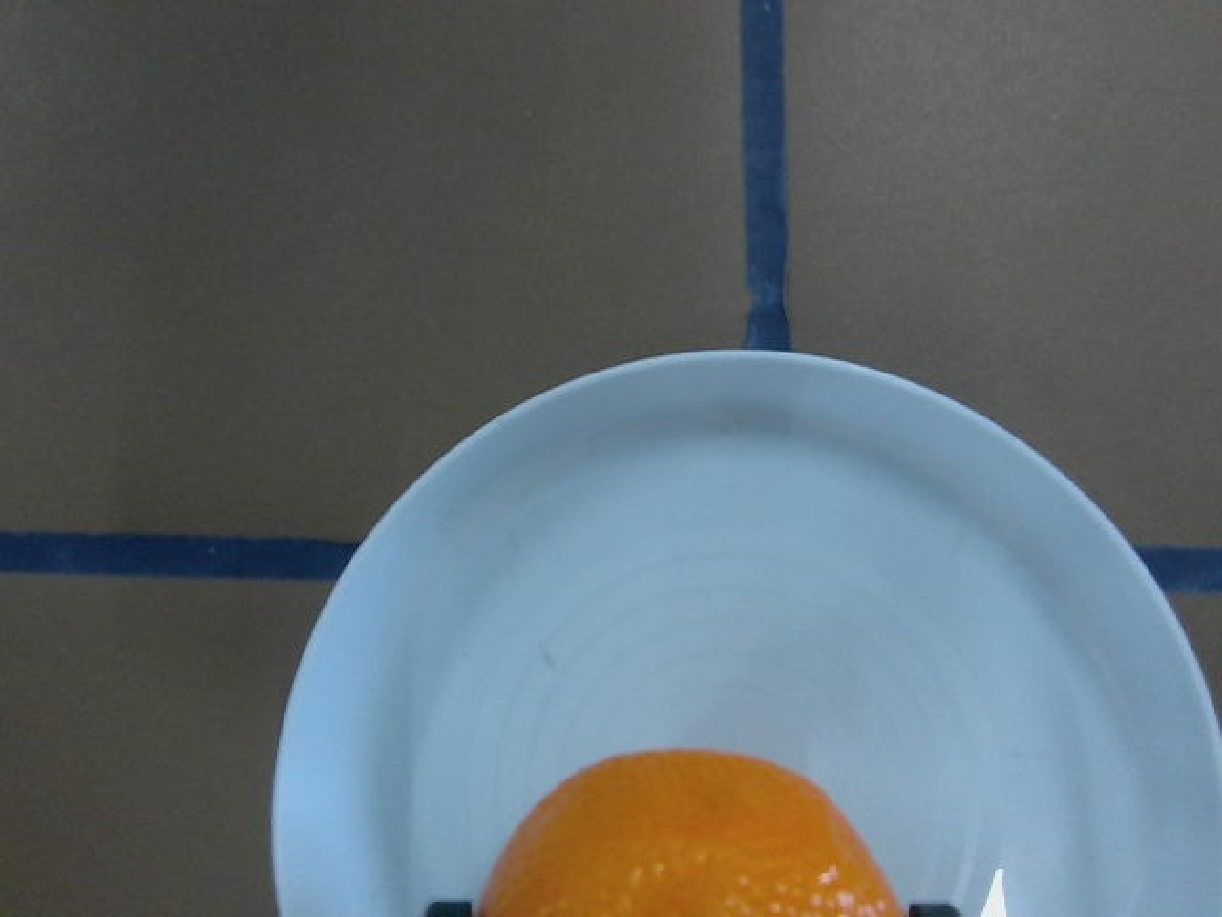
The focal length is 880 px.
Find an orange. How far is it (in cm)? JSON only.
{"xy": [688, 841], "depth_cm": 14.1}
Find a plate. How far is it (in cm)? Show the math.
Position in the image: (728, 574)
Endpoints: (314, 634), (1182, 634)
Size in pixels = 1182 - 314 = 868 px
Physical size ~ 18.0 cm
Distance = focal length * physical size / size in pixels = 880 * 18.0 / 868 = 18.2 cm
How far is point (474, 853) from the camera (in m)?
0.192
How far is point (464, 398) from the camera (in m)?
0.209
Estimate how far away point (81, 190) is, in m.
0.221
